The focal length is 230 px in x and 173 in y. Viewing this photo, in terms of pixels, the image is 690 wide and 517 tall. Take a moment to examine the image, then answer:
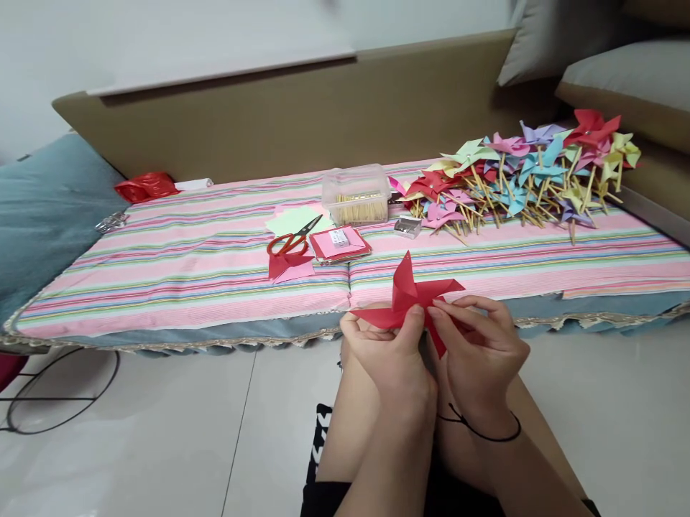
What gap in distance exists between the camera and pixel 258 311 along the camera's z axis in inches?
19.57

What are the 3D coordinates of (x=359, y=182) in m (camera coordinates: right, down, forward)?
(0.050, -0.345, 0.783)

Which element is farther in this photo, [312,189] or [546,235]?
[312,189]

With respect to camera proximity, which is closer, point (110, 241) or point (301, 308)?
point (301, 308)

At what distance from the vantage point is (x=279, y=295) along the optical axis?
0.480m

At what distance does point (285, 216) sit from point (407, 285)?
545mm

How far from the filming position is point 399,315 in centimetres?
21.6

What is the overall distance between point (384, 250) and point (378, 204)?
0.714 feet

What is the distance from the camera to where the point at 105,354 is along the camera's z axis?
3.193ft

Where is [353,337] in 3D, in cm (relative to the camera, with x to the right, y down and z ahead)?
(0.8, 10.3, 22.6)

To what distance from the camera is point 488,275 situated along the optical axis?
1.471ft

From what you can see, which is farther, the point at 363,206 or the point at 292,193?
the point at 292,193

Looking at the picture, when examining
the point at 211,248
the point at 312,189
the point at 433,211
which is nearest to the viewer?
the point at 433,211

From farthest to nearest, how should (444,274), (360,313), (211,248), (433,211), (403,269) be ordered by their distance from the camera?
(211,248) > (433,211) > (444,274) > (360,313) > (403,269)

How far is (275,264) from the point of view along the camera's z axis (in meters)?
0.523

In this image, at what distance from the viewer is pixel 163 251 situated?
0.673 meters

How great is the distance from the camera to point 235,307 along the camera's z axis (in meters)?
0.500

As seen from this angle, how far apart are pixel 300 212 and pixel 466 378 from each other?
61.9cm

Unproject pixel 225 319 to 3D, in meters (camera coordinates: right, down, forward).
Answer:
(-0.260, 0.178, 0.517)

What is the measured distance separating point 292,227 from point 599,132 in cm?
70.7

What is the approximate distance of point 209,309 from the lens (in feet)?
1.673

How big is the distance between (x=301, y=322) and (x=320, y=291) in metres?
0.144

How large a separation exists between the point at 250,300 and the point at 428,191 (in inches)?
20.13
